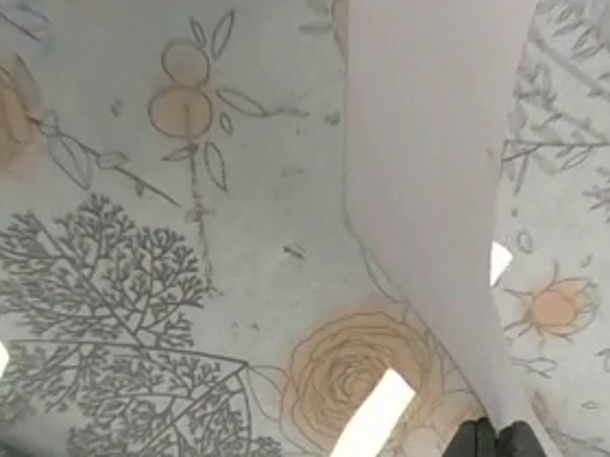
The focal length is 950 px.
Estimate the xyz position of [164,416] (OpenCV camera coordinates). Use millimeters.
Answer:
(-32, 44, 228)

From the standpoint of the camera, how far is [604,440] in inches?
9.97

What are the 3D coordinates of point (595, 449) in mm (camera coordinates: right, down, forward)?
(82, 62, 253)

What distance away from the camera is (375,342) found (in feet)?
0.764

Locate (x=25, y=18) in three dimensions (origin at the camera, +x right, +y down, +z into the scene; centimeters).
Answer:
(-5.2, -4.0, 20.2)

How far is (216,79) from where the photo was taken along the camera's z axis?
0.692ft

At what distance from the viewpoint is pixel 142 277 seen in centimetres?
21.9

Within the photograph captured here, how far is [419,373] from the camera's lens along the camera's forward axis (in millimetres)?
238

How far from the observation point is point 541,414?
24.7 centimetres

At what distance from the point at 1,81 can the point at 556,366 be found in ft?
0.480

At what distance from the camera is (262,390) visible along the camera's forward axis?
0.231 m

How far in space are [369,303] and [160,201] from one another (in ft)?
0.175

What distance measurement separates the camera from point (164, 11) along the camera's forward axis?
206mm

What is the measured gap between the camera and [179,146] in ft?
0.699

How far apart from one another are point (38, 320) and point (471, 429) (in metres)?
0.116
